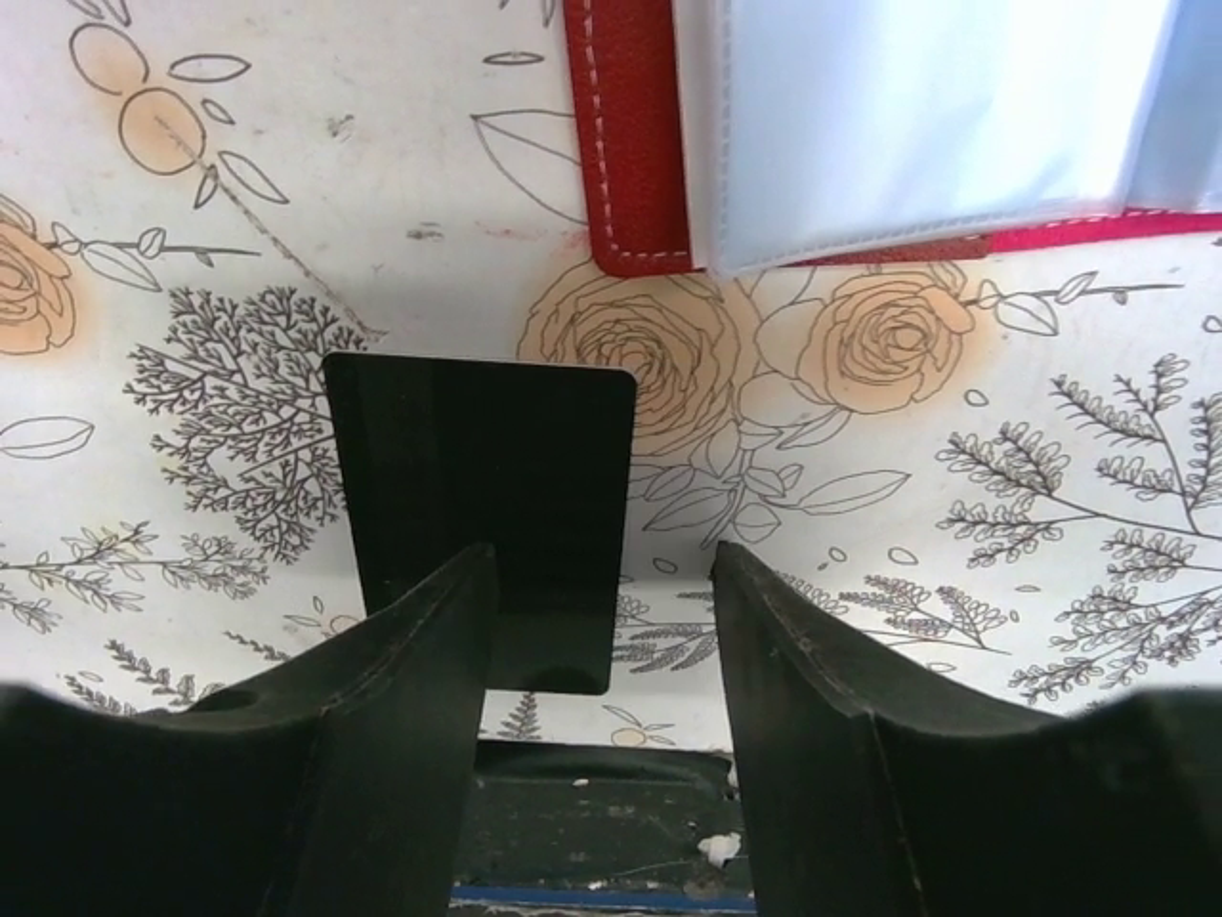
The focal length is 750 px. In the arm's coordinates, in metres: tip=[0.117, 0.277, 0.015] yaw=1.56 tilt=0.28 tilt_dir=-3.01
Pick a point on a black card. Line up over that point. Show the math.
Black card: at (464, 453)
Spot straight below the gripper: (605, 557)
Error right in the image ≈ -0.025 m
Error up in the image ≈ 0.025 m
Image right, in the arm's axes = (cos(yaw), sin(yaw)) = (cos(1.56), sin(1.56)) = (0.011, 1.000)
Image up, in the arm's axes = (-sin(yaw), cos(yaw)) = (-1.000, 0.011)
Move = error right × image right + error up × image up = -0.025 × (0.011, 1.000) + 0.025 × (-1.000, 0.011) = (-0.025, -0.025) m
Target = tip + move = (0.117, 0.277) + (-0.025, -0.025) = (0.092, 0.252) m
Length of the move = √((-0.025)² + (-0.025)²) = 0.035 m
Already lined up (within 0.02 m)? 0.035 ≥ 0.02, so no
